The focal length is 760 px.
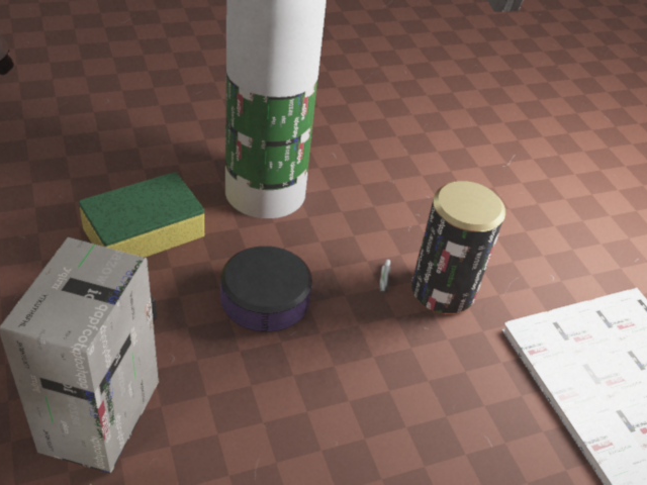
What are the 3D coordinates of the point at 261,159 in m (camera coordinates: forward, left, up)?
(0.762, 0.062, 0.083)

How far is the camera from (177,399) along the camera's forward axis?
2.134 feet

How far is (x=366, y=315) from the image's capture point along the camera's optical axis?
735 millimetres

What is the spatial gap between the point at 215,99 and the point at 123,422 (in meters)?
0.485

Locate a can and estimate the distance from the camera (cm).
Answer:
(265, 288), 70.1 cm

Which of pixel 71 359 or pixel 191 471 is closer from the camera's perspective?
pixel 71 359

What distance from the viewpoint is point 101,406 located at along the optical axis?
54.0cm

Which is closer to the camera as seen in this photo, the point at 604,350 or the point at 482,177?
the point at 604,350

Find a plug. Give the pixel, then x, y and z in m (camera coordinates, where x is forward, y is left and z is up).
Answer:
[385, 278], at (0.759, -0.062, -0.036)

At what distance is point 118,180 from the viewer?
838mm

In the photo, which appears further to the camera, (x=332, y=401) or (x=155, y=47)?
(x=155, y=47)

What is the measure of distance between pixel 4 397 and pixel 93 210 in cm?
19.6

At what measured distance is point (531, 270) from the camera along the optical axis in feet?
2.628

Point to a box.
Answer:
(84, 353)

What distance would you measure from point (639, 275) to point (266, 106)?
43.8 centimetres

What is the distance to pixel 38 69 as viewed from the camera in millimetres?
970

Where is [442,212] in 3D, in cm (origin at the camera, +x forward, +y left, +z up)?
(67.0, -10.5, 2.6)

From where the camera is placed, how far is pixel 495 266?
80.0cm

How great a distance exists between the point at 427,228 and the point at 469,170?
23.6cm

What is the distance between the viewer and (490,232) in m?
0.669
